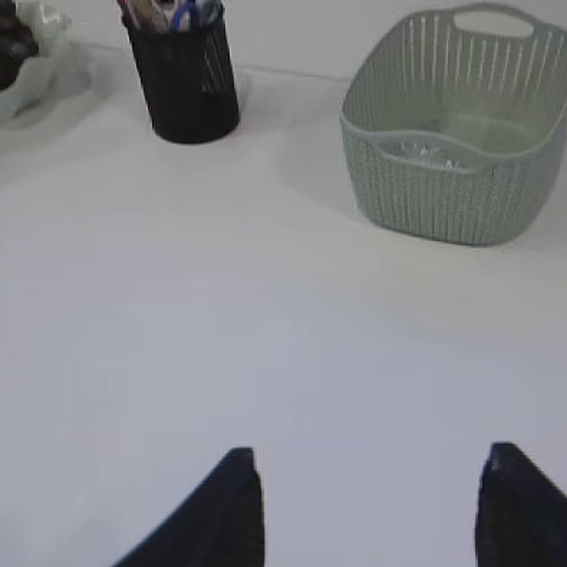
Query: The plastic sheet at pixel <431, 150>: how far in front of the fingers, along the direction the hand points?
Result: 0.360 m.
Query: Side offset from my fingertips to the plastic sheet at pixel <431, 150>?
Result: Right by 0.049 m.
